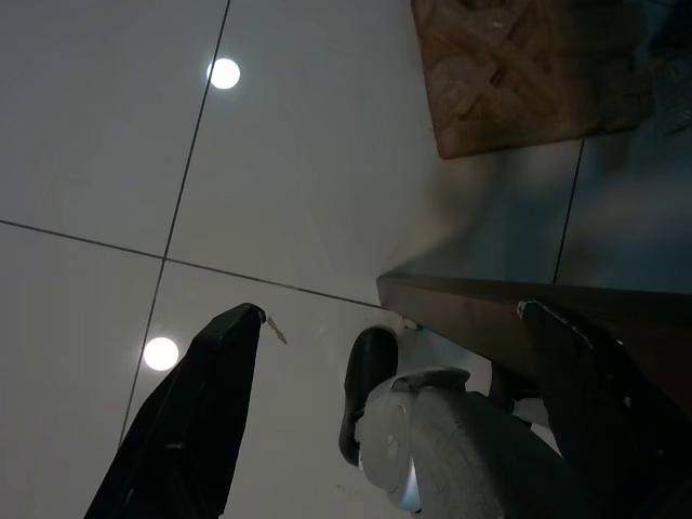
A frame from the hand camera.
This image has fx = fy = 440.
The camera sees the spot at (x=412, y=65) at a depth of 0.651 m.
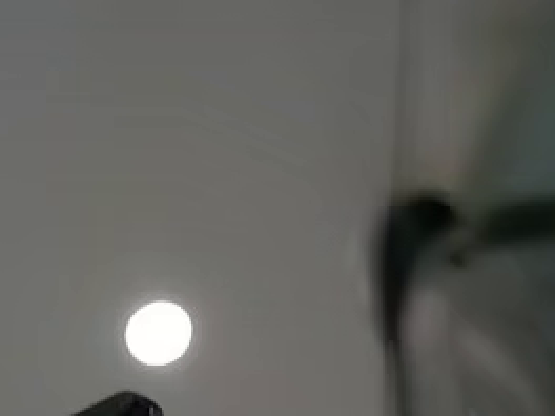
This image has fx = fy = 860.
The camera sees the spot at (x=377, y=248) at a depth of 0.645 m.
